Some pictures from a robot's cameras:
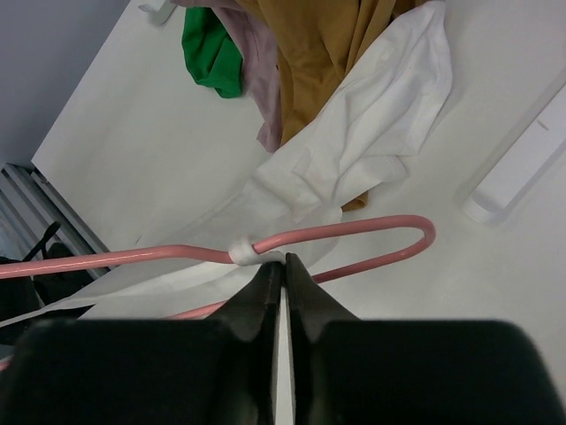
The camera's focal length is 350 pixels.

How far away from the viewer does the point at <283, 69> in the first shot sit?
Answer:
0.38 m
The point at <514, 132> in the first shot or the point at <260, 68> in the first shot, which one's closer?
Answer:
the point at <514, 132> in the first shot
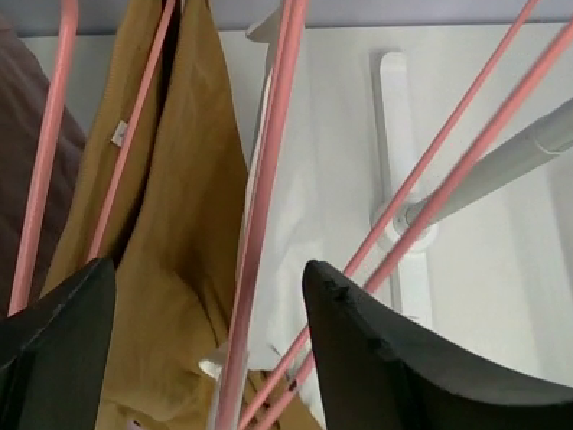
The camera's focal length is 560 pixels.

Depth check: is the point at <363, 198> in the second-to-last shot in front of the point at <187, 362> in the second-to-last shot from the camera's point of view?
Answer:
no
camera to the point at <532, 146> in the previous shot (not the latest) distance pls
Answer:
0.30 m
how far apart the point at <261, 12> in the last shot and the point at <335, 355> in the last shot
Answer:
0.52 m
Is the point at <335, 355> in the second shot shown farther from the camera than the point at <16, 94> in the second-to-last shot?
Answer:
no
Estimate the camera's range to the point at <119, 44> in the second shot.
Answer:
0.23 m
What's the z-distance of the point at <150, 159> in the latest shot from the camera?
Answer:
0.27 m
